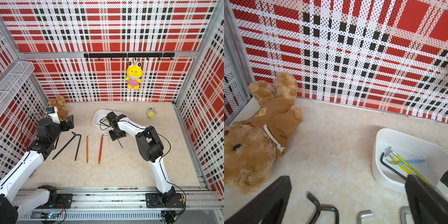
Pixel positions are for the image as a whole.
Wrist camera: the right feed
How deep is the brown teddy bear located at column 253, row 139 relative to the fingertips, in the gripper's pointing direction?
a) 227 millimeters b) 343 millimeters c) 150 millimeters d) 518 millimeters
c

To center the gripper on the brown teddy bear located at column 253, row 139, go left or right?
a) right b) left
b

